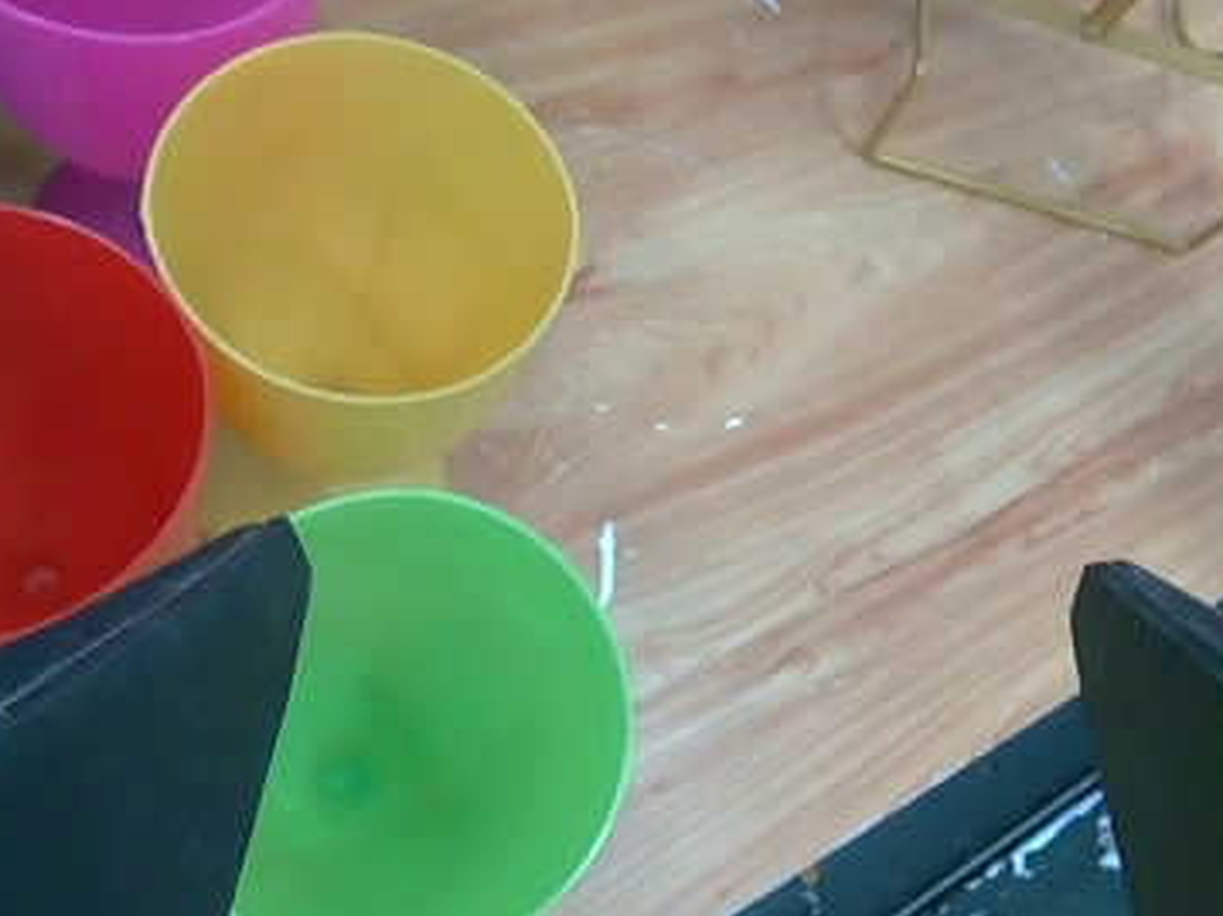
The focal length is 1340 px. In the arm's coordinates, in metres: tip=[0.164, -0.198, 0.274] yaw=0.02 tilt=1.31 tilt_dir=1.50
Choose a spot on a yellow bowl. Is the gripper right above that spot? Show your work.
Yellow bowl: at (355, 206)
Where the gripper would land: (449, 788)
Gap right in the picture ≈ -0.039 m
Gap up in the picture ≈ 0.133 m
Picture right, in the arm's axes = (cos(yaw), sin(yaw)) = (cos(0.02), sin(0.02)) = (1.000, 0.020)
Picture up, in the arm's axes = (-sin(yaw), cos(yaw)) = (-0.020, 1.000)
Move = gap right × picture right + gap up × picture up = -0.039 × (1.000, 0.020) + 0.133 × (-0.020, 1.000) = (-0.042, 0.132) m
New position = tip + move = (0.164, -0.198) + (-0.042, 0.132) = (0.122, -0.066) m
Distance to move = √((-0.042)² + 0.132²) = 0.139 m
Lined up (within 0.02 m)? 0.139 ≥ 0.02, so no
